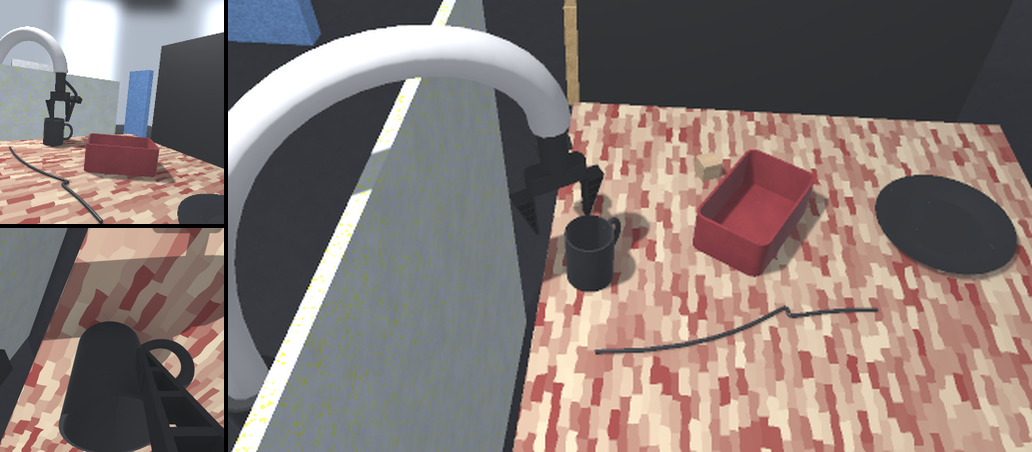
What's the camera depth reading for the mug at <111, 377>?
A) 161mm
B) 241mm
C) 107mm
C) 107mm
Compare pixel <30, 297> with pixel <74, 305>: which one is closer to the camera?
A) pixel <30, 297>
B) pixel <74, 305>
B) pixel <74, 305>
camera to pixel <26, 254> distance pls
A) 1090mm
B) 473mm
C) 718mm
B) 473mm
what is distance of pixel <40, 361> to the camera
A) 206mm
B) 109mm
A) 206mm
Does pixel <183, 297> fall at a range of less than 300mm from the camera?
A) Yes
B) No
A) Yes
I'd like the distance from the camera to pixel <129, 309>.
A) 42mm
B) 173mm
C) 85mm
B) 173mm
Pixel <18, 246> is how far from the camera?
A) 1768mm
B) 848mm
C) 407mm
C) 407mm
